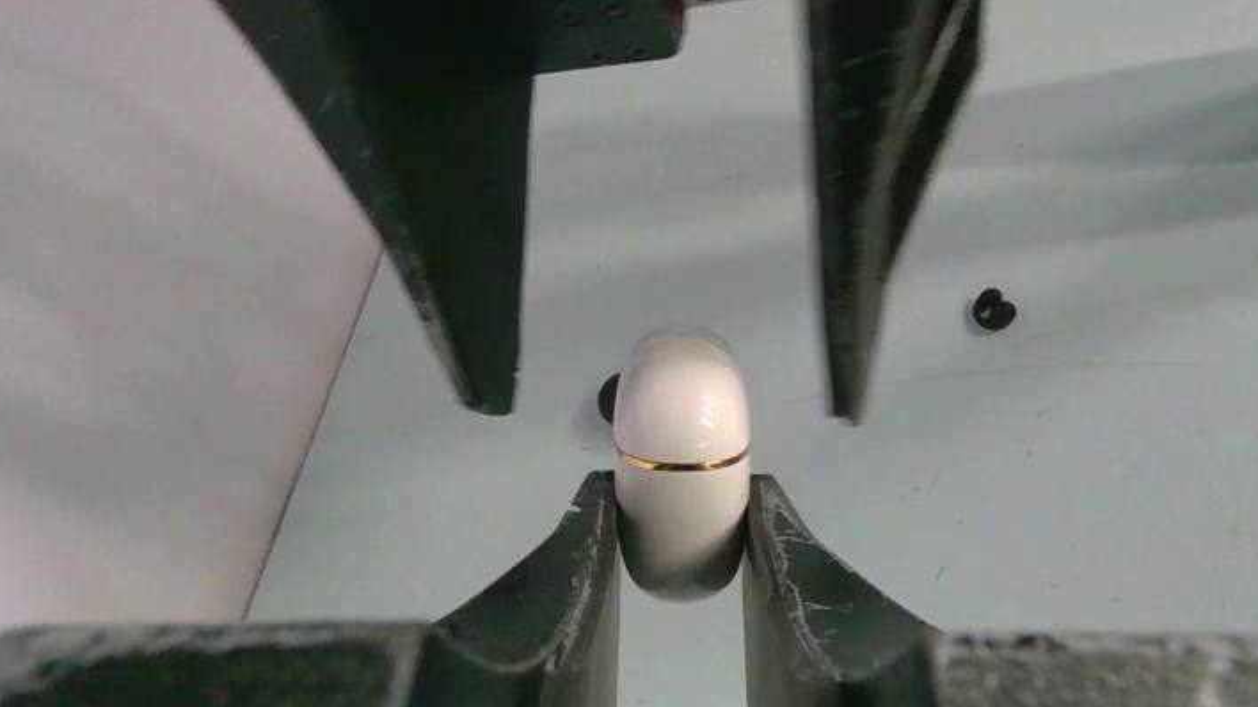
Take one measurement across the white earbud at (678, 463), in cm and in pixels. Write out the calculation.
Physical size: about 2.1 cm
Edges: (617, 463), (748, 463)
Size in pixels = 748 - 617 = 131 px
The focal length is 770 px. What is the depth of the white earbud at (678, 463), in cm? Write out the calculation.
Depth = focal length * physical size / size in pixels = 770 * 2.1 / 131 = 12.3 cm
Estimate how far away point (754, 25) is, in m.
0.672
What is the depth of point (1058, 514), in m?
0.406
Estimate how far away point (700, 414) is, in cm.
11.8
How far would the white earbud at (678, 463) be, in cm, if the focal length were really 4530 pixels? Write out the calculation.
Depth = focal length * physical size / size in pixels = 4530 * 2.1 / 131 = 72.6 cm
